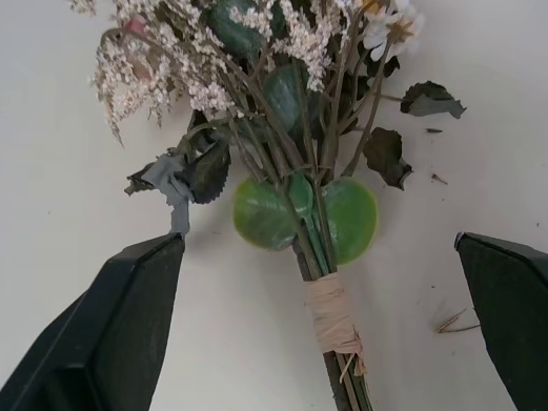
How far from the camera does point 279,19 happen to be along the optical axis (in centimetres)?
13.4

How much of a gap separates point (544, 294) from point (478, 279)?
25 mm

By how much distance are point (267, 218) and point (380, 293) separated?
4.9 centimetres

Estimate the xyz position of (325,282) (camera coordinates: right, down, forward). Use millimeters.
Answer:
(16, 25, 132)

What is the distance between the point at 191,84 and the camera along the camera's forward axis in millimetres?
142

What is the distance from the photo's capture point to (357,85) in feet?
0.494

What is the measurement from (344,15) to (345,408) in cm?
12.5

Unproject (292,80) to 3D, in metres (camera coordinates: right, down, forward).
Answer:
(0.006, -0.041, 0.136)

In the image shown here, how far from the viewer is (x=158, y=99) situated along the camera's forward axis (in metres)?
0.157

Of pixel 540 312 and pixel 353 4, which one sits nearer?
pixel 540 312

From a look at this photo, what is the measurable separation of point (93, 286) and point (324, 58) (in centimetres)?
10.3

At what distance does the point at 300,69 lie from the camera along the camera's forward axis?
0.448 ft

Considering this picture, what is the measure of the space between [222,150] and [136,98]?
0.127 feet

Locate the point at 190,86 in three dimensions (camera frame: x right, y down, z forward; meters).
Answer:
(-0.028, -0.040, 0.142)

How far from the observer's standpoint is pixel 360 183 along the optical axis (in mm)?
145

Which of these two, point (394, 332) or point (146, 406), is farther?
point (394, 332)

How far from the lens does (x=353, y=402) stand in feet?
0.398

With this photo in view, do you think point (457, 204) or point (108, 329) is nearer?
point (108, 329)

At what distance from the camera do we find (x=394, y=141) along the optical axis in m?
0.149

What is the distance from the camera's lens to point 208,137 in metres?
0.154

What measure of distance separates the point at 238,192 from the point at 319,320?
54 mm
